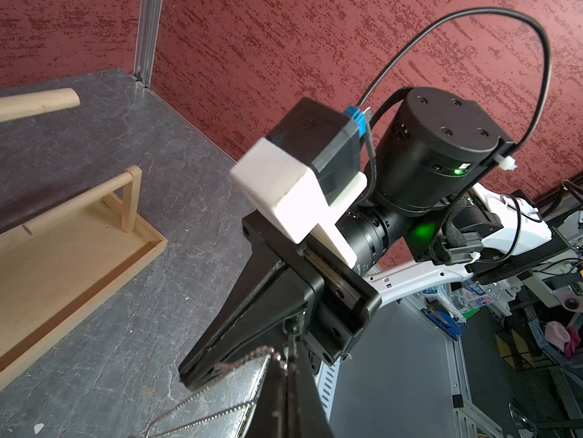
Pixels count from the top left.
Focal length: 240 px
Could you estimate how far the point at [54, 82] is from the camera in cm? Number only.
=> 54
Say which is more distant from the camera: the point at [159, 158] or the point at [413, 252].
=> point at [159, 158]
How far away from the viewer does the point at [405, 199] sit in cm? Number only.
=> 18
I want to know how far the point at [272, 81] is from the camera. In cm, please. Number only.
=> 63
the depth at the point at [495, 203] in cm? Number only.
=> 28
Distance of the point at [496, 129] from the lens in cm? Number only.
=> 16
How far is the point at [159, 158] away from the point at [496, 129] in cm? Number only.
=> 63
